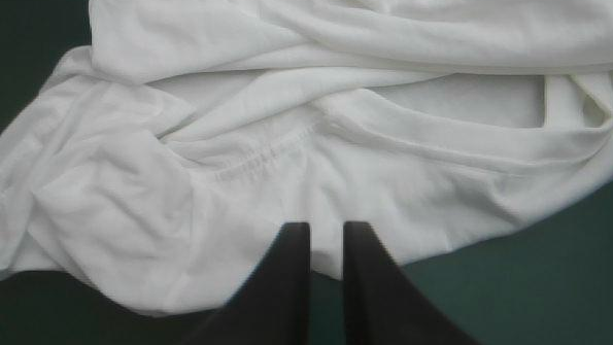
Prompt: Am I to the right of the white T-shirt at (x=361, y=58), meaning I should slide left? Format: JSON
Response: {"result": false}

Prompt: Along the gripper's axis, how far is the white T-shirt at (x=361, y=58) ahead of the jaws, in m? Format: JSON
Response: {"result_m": 0.182}

